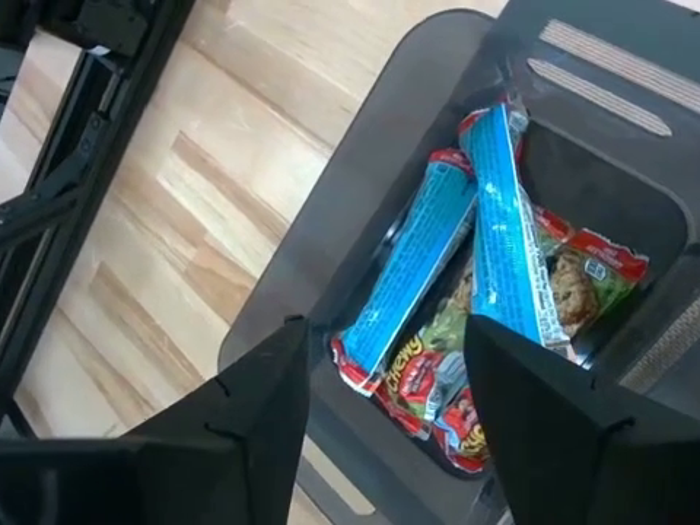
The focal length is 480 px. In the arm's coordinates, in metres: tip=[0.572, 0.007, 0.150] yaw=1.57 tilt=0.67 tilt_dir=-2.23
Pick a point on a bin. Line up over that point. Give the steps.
Bin: pixel (681, 191)
Where the gripper would land: (534, 305)
Offset right in the image ≈ 0.062 m
Offset up in the image ≈ 0.051 m
Image right, in the arm's axes = (cos(yaw), sin(yaw)) = (cos(1.57), sin(1.57)) = (0.001, 1.000)
Image up, in the arm's axes = (-sin(yaw), cos(yaw)) = (-1.000, 0.001)
Move = offset right · image right + offset up · image up = 0.062 · (0.001, 1.000) + 0.051 · (-1.000, 0.001) = (-0.051, 0.062) m
New position = tip + move = (0.572, 0.007) + (-0.051, 0.062) = (0.521, 0.069) m
Length of the move = √((-0.051)² + 0.062²) = 0.080 m
Lined up before the move (within 0.02 m)? 0.080 ≥ 0.02, so no
